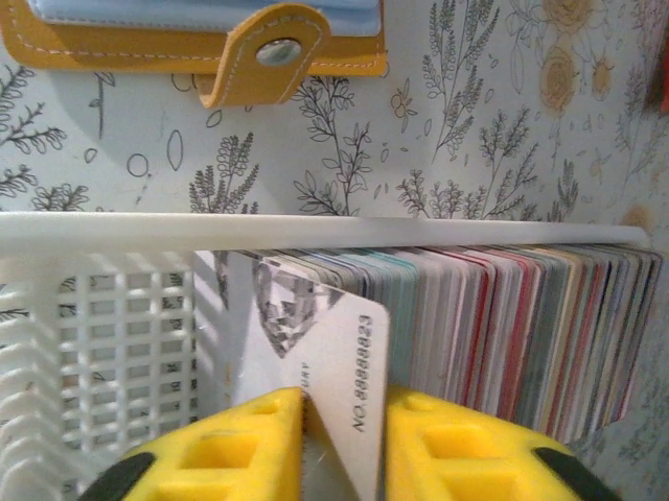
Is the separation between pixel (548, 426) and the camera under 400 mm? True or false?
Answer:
true
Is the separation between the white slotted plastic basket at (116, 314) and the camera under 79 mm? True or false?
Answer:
false
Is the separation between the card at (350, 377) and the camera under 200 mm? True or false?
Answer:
true
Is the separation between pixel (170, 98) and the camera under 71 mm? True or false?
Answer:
false
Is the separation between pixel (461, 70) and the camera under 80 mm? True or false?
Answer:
false
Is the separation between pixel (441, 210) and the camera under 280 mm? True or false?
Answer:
true
